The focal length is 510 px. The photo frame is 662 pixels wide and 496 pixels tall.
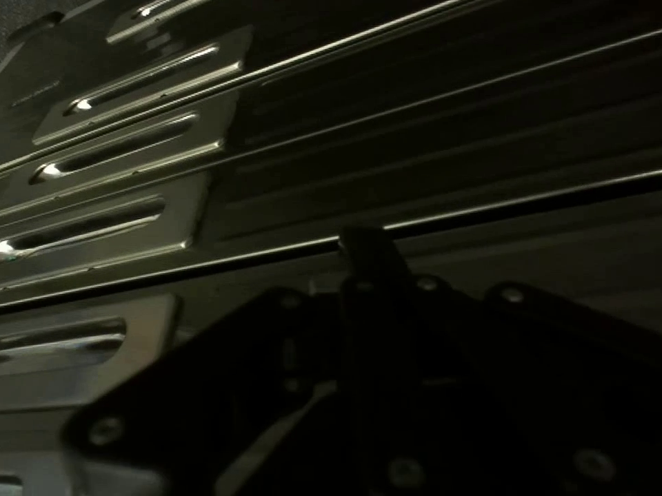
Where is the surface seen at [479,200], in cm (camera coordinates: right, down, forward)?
(5.5, -1.8, 19.3)

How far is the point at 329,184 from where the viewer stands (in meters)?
0.233

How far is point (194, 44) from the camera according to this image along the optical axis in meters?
0.402

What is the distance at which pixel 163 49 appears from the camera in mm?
425

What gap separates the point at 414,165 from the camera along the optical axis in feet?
0.716

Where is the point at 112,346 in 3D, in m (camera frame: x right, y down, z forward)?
(-0.105, 0.047, 0.237)

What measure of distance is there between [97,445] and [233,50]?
32.9cm

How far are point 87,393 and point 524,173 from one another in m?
0.200

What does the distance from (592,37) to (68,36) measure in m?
0.594

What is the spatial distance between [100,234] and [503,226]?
0.742ft

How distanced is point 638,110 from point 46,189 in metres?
0.351

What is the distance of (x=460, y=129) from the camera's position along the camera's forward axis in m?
0.220

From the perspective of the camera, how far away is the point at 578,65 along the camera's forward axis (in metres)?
0.217

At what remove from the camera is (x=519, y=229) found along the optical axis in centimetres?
18.1

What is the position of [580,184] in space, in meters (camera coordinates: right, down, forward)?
(0.085, -0.022, 0.180)

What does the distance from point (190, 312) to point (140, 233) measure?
0.070m

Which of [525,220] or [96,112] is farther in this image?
[96,112]

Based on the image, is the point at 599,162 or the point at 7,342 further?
the point at 7,342

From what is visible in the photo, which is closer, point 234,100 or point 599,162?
point 599,162

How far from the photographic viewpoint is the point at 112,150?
1.143ft

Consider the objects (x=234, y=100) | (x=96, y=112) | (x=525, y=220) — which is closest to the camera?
(x=525, y=220)

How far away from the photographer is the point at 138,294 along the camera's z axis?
243 millimetres

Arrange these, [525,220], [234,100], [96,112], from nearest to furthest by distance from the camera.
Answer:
[525,220], [234,100], [96,112]
